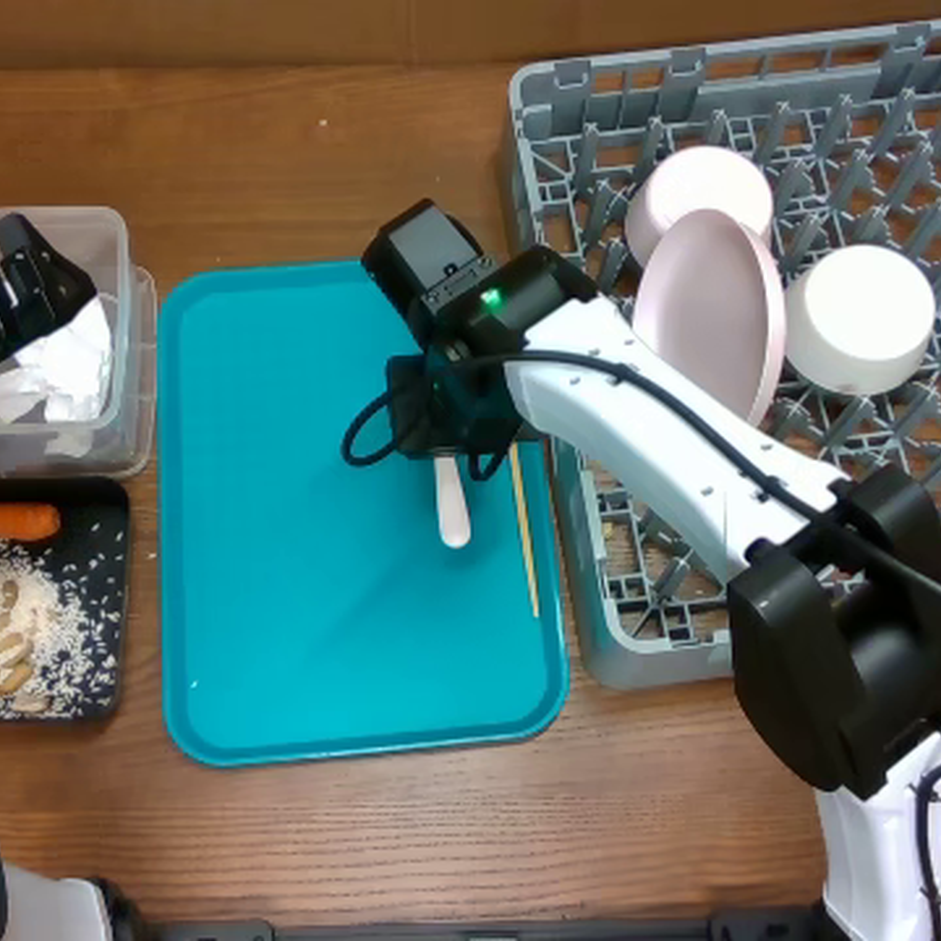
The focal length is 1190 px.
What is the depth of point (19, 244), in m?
0.643
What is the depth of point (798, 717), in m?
0.502
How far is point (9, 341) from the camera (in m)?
0.637
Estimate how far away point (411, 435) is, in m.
0.783
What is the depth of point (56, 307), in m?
0.641
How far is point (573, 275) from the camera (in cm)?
61.5
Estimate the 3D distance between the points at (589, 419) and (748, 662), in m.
0.136
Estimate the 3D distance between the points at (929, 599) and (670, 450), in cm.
12.5
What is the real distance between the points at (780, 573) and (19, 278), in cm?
42.5
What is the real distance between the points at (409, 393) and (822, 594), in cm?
37.0
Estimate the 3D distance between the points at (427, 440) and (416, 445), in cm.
0.8
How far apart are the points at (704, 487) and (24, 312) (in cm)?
37.5
